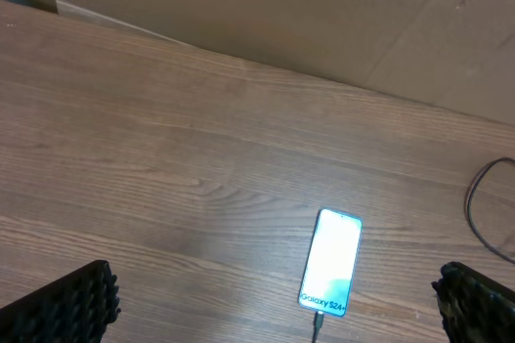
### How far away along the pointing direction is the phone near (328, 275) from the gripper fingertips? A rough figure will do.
Approximately 12 inches.

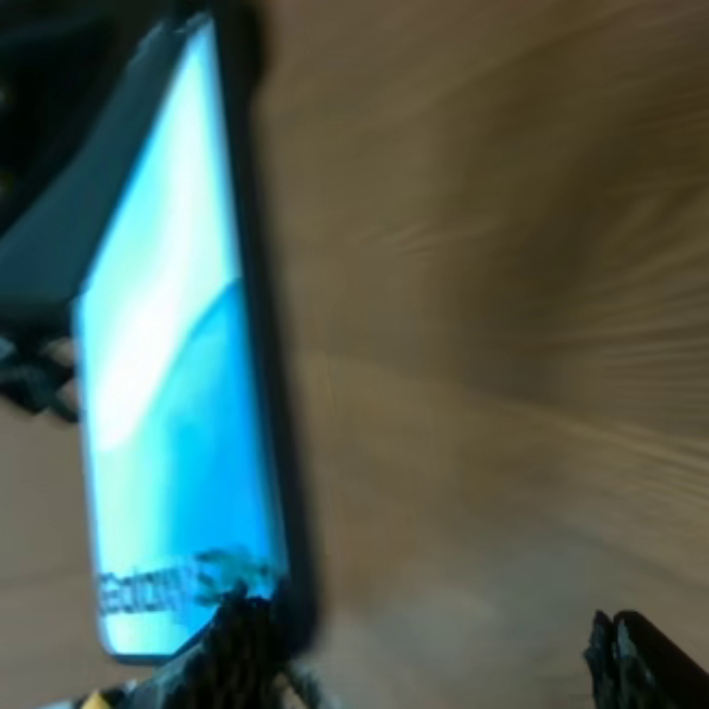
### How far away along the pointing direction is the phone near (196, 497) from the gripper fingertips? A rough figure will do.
Approximately 1 inch.

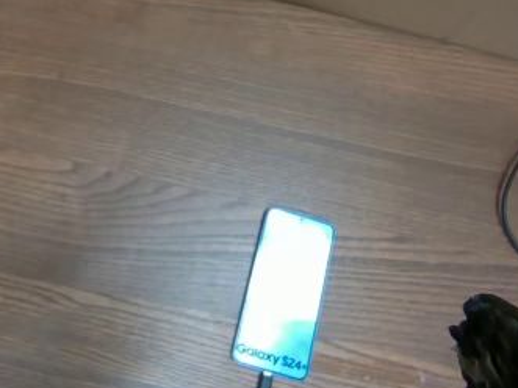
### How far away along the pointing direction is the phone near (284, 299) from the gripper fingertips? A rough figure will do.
Approximately 12 inches.

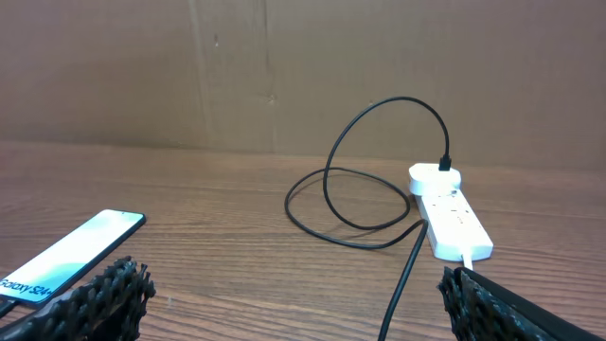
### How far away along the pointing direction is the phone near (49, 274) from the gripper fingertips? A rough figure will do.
Approximately 7 inches.

